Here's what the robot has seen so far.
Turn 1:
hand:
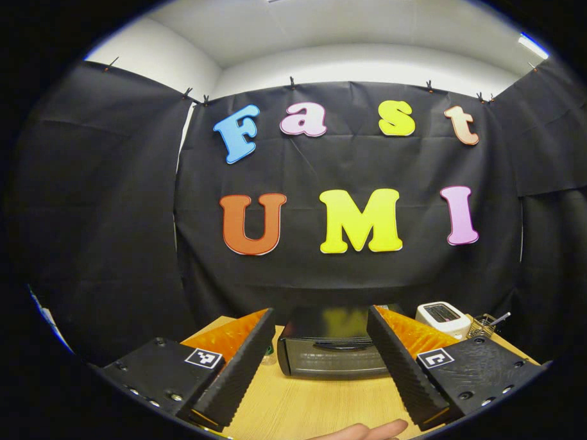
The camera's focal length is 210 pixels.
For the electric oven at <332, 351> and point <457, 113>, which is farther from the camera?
point <457, 113>
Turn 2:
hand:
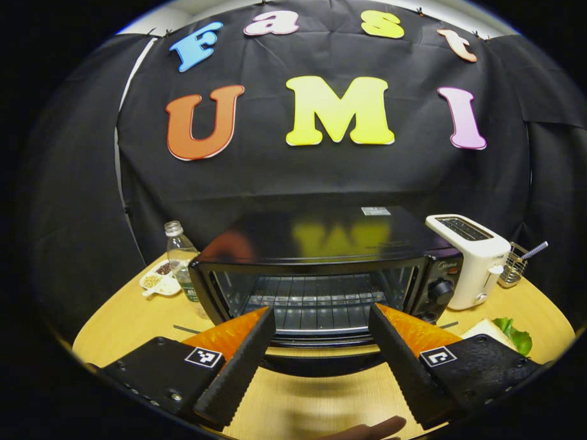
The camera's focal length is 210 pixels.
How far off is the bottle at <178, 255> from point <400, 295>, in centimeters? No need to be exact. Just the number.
34
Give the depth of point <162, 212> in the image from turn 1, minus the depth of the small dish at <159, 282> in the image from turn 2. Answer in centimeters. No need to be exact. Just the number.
38
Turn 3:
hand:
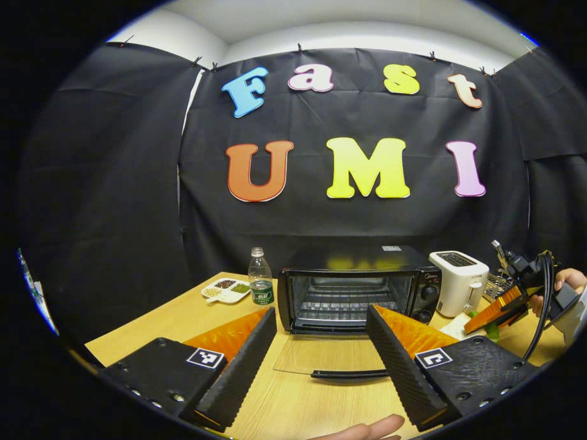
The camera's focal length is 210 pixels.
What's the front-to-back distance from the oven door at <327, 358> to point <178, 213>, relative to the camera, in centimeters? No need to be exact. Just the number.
55
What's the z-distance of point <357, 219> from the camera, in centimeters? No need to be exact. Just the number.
81
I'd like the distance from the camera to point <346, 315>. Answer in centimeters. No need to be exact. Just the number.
41
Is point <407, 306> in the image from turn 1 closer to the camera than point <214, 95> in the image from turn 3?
yes
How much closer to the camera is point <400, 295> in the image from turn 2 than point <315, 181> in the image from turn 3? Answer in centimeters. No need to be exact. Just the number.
60
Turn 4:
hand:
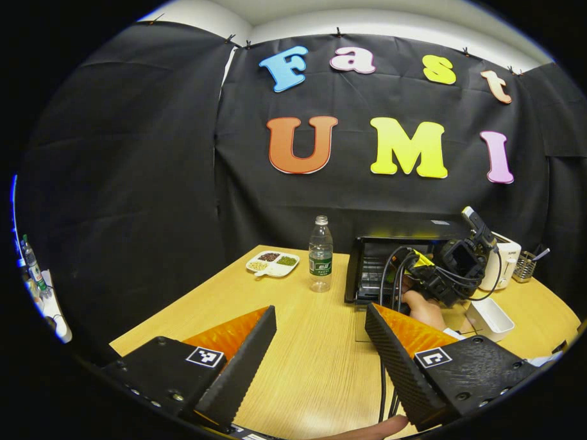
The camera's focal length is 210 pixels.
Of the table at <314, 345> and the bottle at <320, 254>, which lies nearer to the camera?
table
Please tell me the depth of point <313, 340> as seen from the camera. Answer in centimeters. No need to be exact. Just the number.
32
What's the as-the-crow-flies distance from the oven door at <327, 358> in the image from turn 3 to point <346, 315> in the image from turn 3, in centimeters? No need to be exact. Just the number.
13
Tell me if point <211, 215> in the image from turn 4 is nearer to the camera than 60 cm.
no
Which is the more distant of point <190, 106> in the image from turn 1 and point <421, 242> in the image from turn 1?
point <190, 106> in the image from turn 1
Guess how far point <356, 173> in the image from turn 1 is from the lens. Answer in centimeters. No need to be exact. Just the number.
84
